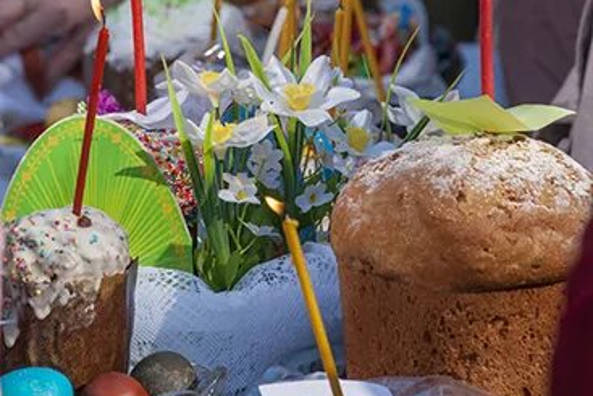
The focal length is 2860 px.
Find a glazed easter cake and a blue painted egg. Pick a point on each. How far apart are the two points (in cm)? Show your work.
Glazed easter cake: pixel (67, 293), depth ≈ 174.1 cm
Blue painted egg: pixel (36, 391), depth ≈ 169.3 cm
Offset across the image ≈ 5.6 cm
Depth offset = 174.1 - 169.3 = 4.8 cm
Straight-line distance = √(offset across the image² + depth offset²) = √(5.6² + 4.8²) = 7.4 cm
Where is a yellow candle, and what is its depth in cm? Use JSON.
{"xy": [309, 299], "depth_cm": 155.9}
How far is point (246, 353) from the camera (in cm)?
183.1
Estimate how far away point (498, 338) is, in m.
1.723
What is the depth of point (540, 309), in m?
1.728
